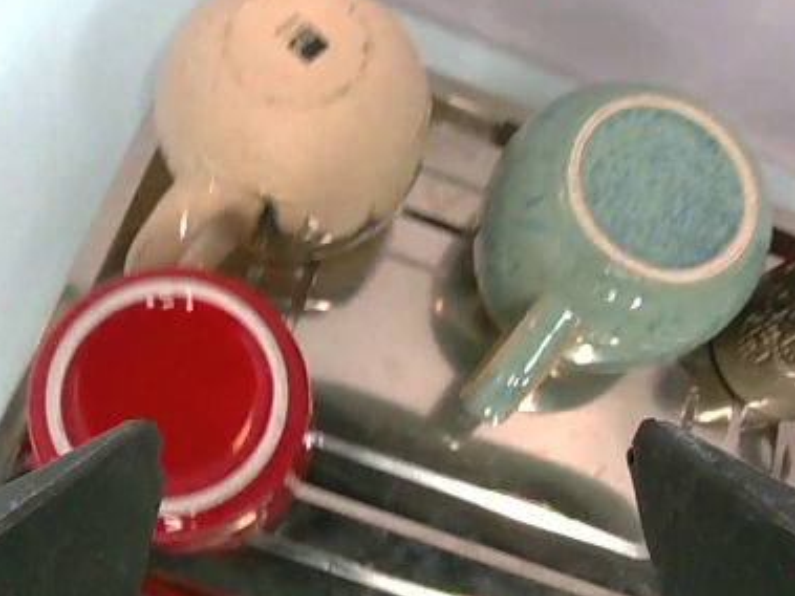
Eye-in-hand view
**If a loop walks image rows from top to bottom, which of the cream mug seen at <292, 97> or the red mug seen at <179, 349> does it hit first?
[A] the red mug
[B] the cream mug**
[B] the cream mug

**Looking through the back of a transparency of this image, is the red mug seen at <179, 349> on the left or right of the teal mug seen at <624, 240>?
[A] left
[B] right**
[B] right

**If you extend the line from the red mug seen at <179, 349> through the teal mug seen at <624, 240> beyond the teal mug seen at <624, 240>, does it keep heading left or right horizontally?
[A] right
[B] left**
[A] right

